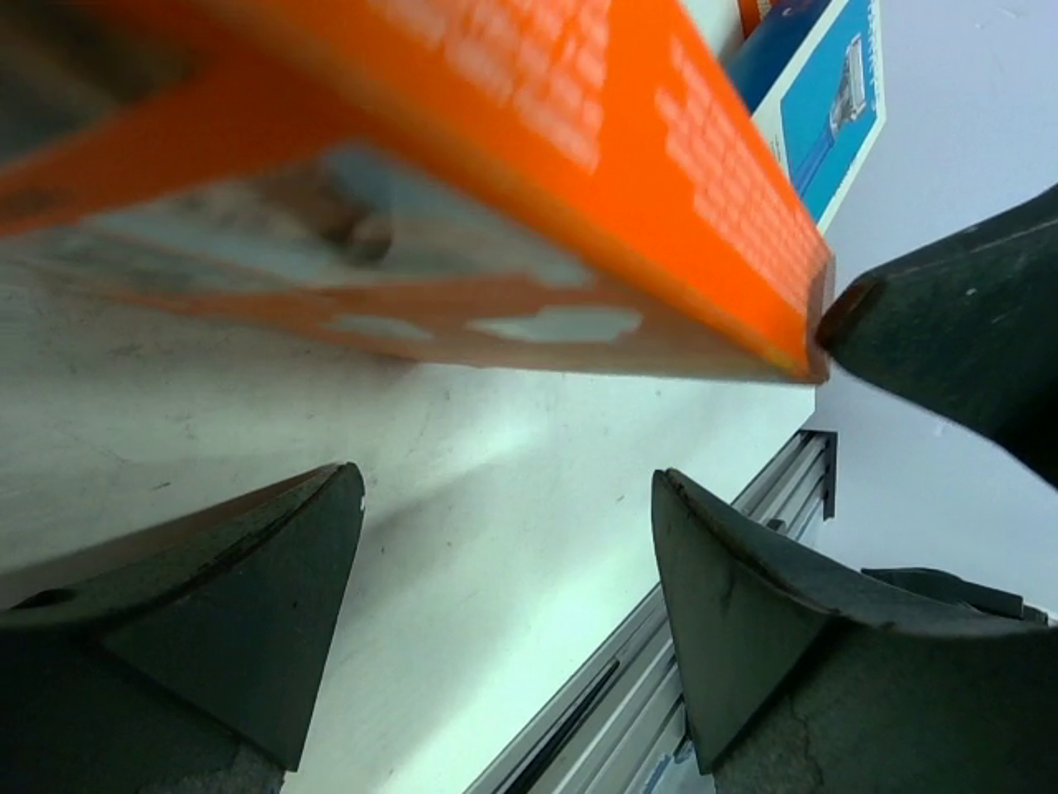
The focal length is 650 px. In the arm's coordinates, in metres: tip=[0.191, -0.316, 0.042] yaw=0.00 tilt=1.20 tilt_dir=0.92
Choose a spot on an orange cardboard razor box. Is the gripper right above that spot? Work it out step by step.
Orange cardboard razor box: at (505, 182)
Spot straight below the gripper: (401, 466)
Error right in the picture ≈ -0.083 m (measured parallel to the ground, though from here the point appears right of the landing spot)
Error up in the picture ≈ 0.039 m
Picture right, in the arm's axes = (cos(yaw), sin(yaw)) = (cos(0.00), sin(0.00)) = (1.000, 0.000)
Picture up, in the arm's axes = (-sin(yaw), cos(yaw)) = (0.000, 1.000)
Move = error right × picture right + error up × picture up = -0.083 × (1.000, 0.000) + 0.039 × (0.000, 1.000) = (-0.083, 0.039) m
Goal = tip + move = (0.191, -0.316) + (-0.083, 0.039) = (0.108, -0.277) m
Distance to move = √((-0.083)² + 0.039²) = 0.092 m
Lined up (within 0.02 m)? 0.092 ≥ 0.02, so no
